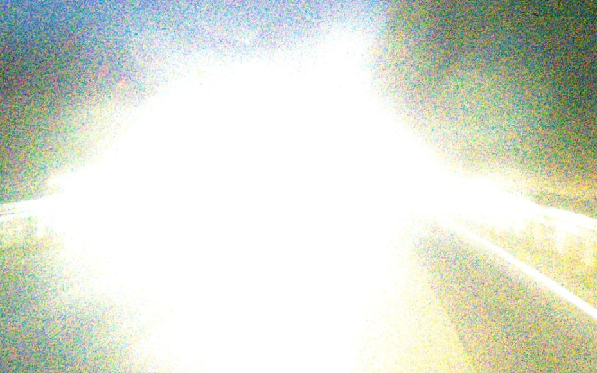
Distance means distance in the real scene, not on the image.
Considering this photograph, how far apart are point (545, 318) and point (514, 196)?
1841cm

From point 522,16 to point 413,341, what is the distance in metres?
26.8

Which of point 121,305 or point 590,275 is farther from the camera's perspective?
point 590,275

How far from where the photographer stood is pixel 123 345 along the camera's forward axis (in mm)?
8791

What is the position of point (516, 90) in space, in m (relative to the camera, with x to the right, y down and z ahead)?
(9.71, -4.09, 45.52)

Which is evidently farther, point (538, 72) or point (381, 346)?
point (538, 72)

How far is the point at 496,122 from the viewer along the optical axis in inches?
1847

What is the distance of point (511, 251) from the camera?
16.9m

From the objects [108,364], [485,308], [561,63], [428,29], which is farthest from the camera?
[428,29]

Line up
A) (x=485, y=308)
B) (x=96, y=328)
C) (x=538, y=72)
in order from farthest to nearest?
(x=538, y=72)
(x=485, y=308)
(x=96, y=328)

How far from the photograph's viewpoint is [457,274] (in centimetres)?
1370

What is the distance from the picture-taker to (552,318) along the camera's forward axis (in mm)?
9849

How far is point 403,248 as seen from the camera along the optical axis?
17.8 m

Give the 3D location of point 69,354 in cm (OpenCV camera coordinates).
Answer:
(-175, 123, 829)

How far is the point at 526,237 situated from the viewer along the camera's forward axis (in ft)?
64.8

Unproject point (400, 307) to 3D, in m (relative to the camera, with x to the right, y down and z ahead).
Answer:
(1.06, 1.19, 10.67)

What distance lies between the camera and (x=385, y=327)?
9370mm

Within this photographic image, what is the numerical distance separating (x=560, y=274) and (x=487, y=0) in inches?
957

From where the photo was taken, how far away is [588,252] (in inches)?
606

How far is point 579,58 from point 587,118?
217cm

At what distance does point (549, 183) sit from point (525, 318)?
1504 cm

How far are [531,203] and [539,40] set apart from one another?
16981mm

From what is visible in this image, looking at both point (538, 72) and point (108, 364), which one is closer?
point (108, 364)
